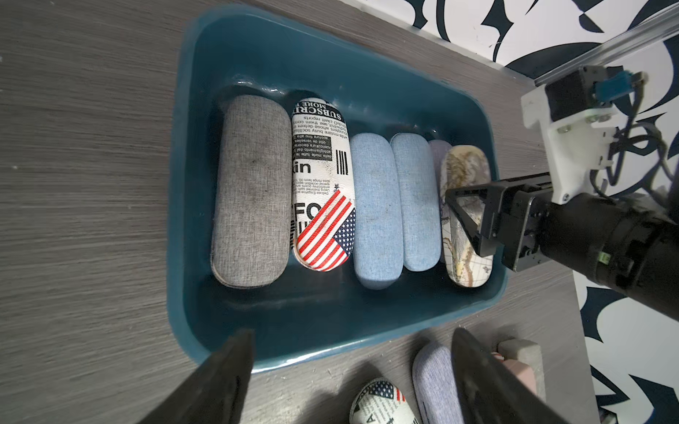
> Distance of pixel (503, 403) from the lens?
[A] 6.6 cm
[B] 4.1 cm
A
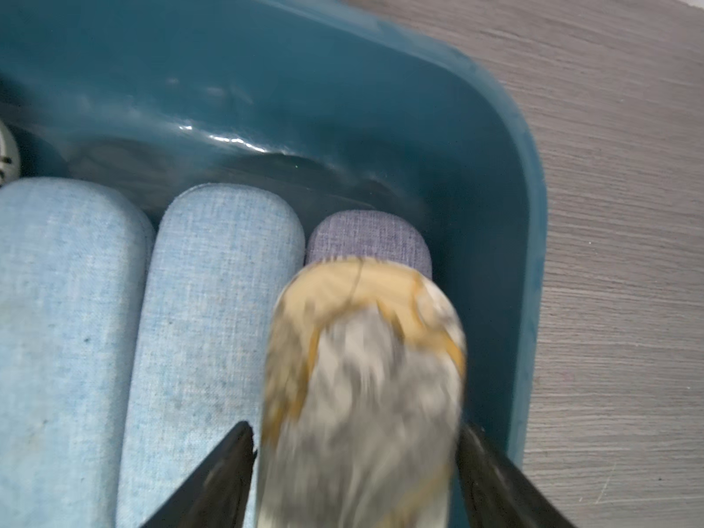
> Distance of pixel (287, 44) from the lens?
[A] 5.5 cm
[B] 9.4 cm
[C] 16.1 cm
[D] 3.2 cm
B
